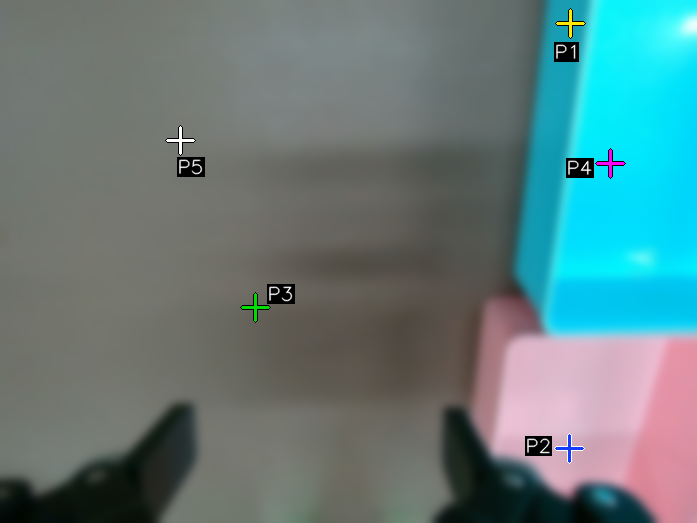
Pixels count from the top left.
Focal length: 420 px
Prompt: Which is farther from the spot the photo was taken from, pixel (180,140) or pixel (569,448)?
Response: Pixel (569,448) is the more distant one.

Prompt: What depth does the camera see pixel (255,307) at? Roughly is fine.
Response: The camera is 472 millimeters from pixel (255,307).

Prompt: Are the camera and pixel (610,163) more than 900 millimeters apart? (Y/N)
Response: N

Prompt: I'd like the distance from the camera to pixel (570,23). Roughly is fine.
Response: That's 320 millimeters.

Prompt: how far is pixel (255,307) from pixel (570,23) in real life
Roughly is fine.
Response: That's roughly 391 millimeters.

